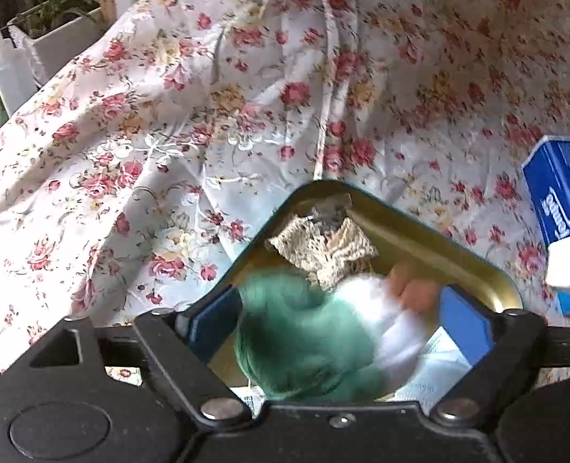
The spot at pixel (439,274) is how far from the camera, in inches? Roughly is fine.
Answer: About 12 inches from the camera.
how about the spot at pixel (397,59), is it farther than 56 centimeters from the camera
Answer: nope
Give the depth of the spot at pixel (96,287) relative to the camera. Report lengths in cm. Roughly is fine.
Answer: It's 26 centimeters away.
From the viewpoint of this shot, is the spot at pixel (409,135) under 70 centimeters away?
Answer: yep
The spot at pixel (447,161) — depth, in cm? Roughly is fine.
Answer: 35 centimeters or so.
